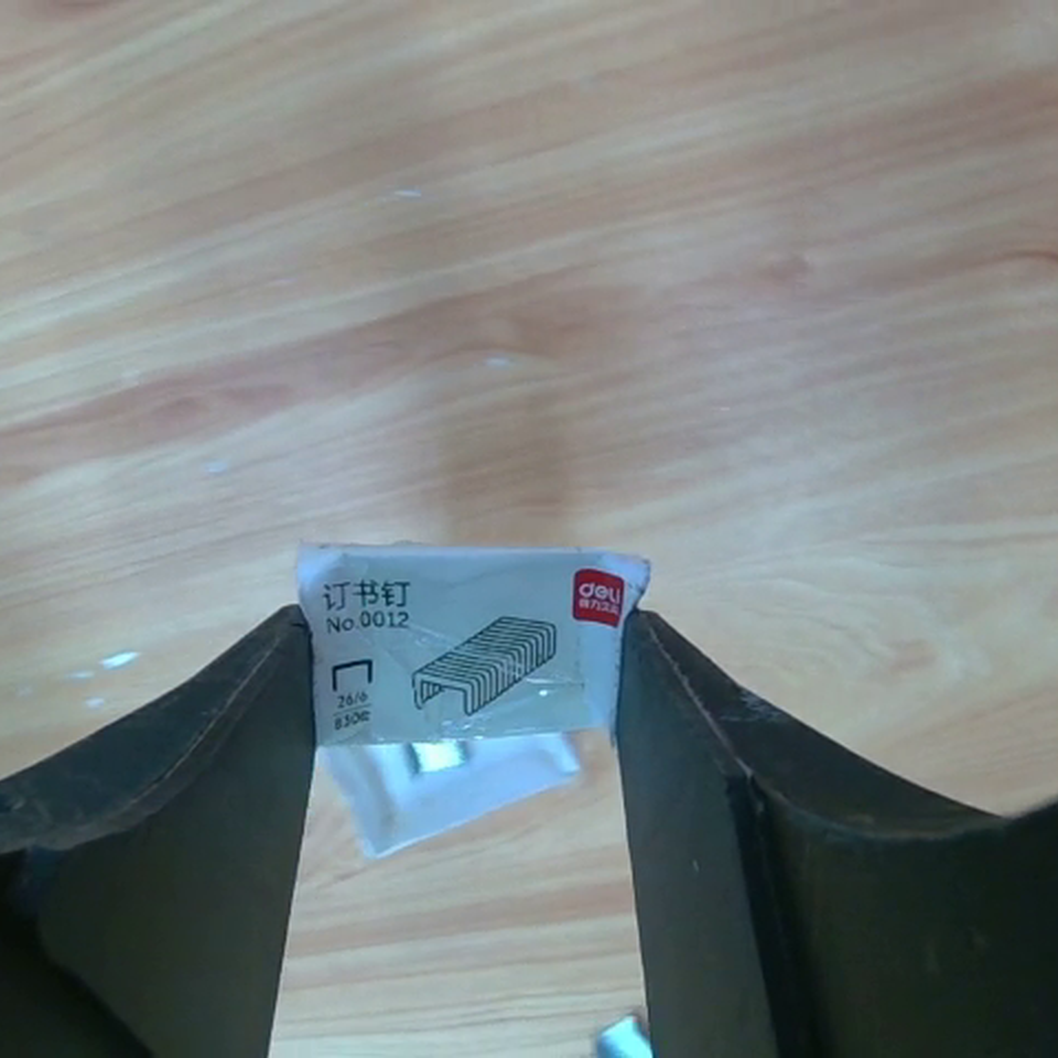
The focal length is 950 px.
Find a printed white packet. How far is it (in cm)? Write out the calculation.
Pixel: (463, 633)
Edges: (473, 549), (473, 737)
Apparent span = 737 - 549 = 188 px
Real span: about 2.9 cm
Distance = focal length * real span / apparent span = 950 * 2.9 / 188 = 14.7 cm
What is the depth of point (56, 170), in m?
0.207
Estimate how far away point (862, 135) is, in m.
0.190
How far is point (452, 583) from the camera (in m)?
0.141
